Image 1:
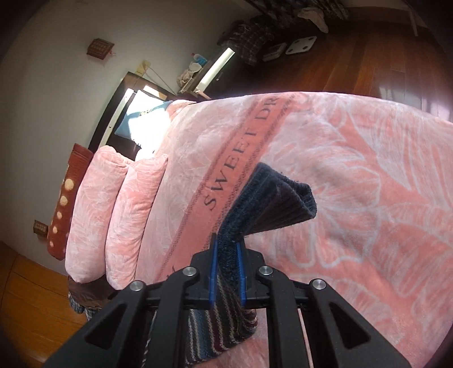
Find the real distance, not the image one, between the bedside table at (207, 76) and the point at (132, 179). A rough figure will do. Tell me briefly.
Straight line: 989 mm.

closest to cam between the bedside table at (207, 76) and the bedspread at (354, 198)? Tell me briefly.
That's the bedspread.

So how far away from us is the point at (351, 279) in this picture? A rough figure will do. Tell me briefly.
Roughly 112 mm from the viewpoint.

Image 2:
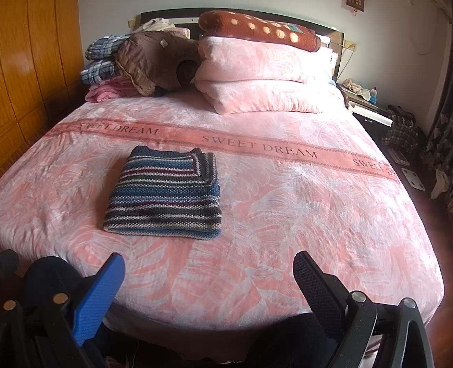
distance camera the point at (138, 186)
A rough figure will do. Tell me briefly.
It's 454 mm away.

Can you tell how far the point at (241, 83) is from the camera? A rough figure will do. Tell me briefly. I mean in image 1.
Depth: 1269 mm.

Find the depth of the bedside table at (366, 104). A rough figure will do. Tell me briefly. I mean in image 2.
Approximately 1557 mm.

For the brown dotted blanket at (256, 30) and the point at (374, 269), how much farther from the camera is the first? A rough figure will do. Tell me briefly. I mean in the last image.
Approximately 334 mm.

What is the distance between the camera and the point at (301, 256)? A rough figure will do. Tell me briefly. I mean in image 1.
It's 163 mm away.

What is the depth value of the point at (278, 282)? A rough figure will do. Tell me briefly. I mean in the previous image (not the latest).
Roughly 70 mm.

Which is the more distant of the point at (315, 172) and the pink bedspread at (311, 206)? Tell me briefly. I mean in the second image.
The point at (315, 172), by depth.

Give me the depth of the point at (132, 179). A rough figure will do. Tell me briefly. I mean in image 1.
The depth is 640 mm.

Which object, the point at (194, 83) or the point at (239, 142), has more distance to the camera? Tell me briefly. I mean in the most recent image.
The farther one is the point at (194, 83).

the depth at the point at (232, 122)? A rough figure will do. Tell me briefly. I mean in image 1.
Close to 398 mm.

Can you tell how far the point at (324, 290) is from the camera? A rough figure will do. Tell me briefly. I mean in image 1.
About 61 mm.

